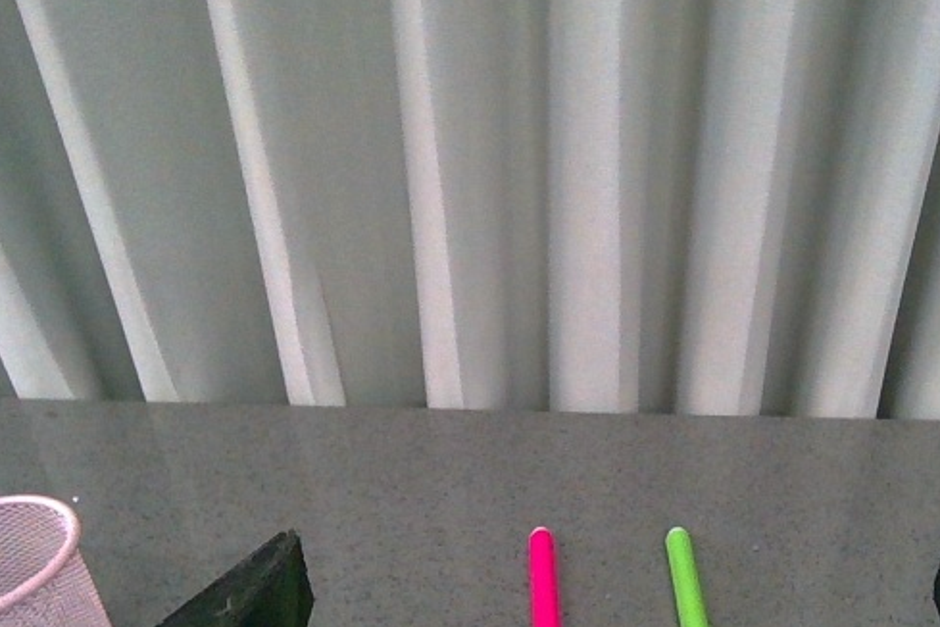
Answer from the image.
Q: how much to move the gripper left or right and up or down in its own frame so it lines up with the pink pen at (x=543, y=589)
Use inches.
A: left: 0.4 / down: 10.3
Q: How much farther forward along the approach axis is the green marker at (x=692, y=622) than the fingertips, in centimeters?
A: 23.2
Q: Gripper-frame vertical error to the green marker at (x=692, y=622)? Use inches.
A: down: 10.3
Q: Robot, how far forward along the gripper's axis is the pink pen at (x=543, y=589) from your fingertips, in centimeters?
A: 25.7
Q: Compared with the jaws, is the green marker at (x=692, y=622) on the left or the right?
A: right
